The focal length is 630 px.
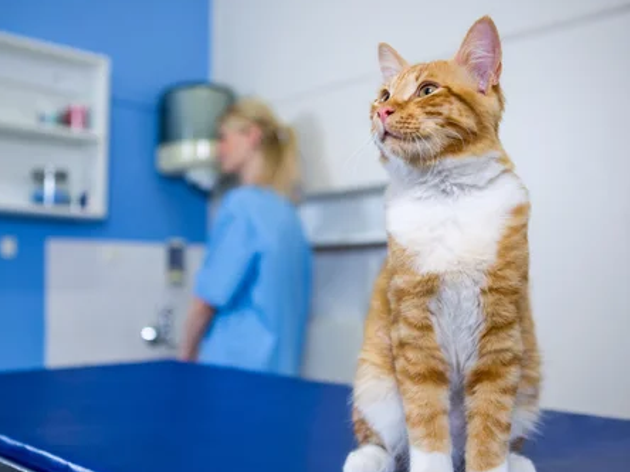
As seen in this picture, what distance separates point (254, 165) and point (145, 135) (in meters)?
0.78

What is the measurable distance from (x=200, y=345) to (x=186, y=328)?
4.4 inches

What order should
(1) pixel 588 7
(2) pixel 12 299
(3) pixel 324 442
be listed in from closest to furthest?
(3) pixel 324 442 < (1) pixel 588 7 < (2) pixel 12 299

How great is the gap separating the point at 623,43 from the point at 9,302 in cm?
218

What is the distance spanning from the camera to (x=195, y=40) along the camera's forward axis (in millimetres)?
2996

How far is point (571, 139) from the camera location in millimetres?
1597

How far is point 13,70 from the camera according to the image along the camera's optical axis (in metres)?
2.36

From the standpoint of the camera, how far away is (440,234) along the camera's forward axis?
591mm

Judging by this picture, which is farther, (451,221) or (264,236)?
(264,236)

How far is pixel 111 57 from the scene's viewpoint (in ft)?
8.82

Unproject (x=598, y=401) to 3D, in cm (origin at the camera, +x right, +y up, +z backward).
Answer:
(69, -40, -154)

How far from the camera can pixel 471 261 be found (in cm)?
57

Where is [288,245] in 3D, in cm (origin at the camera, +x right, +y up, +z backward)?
(-8, -3, -204)

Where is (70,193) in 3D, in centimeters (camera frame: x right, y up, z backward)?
(-98, 17, -252)

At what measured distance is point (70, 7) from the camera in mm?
2568

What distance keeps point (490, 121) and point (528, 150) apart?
1088 millimetres

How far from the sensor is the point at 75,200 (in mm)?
2517

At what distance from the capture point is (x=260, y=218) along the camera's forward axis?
6.57 ft

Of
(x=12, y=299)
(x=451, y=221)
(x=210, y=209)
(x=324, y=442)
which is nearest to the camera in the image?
(x=451, y=221)

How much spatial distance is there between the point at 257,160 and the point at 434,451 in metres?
1.79

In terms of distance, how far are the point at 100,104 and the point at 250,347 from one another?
1.19 m

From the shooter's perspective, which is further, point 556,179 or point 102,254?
point 102,254

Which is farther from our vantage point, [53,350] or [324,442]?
[53,350]
